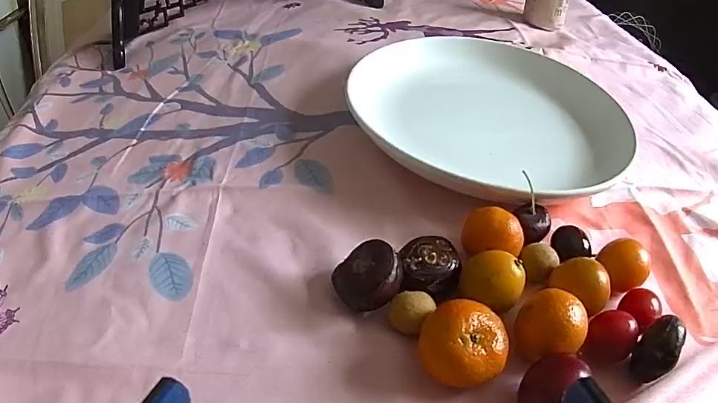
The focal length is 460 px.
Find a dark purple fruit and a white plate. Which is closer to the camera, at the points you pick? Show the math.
Dark purple fruit: pixel (429, 259), depth ≈ 25.8 cm
White plate: pixel (467, 112), depth ≈ 39.1 cm
Comparison: 25.8 < 39.1
Closer to the camera: dark purple fruit
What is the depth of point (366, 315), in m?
0.253
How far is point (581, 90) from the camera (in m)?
0.404
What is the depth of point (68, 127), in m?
0.391
